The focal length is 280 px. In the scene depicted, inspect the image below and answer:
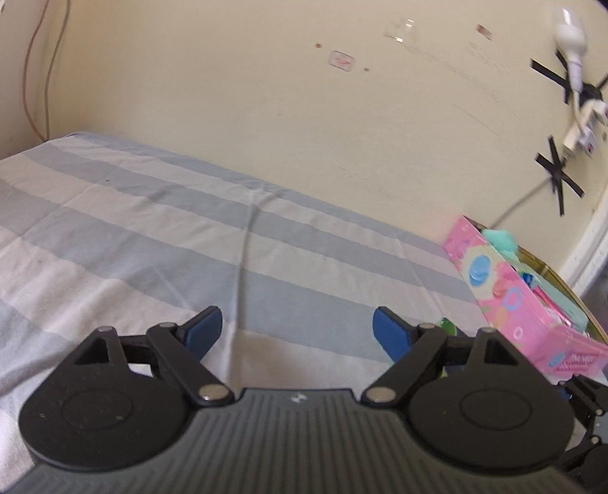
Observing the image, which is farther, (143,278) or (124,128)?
(124,128)

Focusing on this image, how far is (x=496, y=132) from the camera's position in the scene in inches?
14.86

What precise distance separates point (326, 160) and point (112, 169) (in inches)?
12.25

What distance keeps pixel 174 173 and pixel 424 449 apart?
0.387 metres

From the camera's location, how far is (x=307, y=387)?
0.157 metres

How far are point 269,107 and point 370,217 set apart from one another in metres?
0.238

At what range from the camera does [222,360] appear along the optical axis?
15.2 centimetres

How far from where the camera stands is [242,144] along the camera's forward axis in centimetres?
41.7

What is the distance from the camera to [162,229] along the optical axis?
0.778 ft

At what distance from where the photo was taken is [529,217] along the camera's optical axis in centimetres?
45.7

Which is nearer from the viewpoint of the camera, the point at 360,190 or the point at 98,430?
the point at 98,430

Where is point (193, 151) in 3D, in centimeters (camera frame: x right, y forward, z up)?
(-16.6, 42.1, 15.2)

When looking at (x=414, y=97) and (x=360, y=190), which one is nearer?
(x=414, y=97)

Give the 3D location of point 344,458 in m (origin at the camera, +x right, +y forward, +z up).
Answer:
(0.009, 0.041, -0.039)

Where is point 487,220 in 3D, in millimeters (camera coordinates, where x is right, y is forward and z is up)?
(376, 466, 47)

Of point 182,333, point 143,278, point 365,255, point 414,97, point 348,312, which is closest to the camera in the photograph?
point 182,333

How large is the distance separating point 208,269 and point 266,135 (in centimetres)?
26.9

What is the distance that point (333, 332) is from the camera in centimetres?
20.5

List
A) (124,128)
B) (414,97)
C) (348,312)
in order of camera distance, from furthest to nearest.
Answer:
(124,128) → (414,97) → (348,312)

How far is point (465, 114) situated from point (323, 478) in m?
0.499

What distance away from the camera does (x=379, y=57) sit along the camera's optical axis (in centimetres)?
33.8

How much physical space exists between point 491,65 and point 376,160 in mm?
281

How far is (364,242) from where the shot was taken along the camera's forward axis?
1.185 ft
